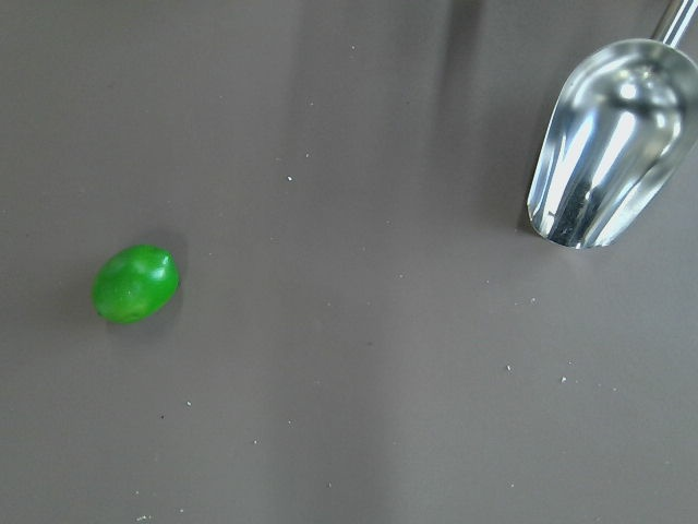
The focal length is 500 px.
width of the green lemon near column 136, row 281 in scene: 6.6 centimetres
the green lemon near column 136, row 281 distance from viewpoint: 37.4 centimetres
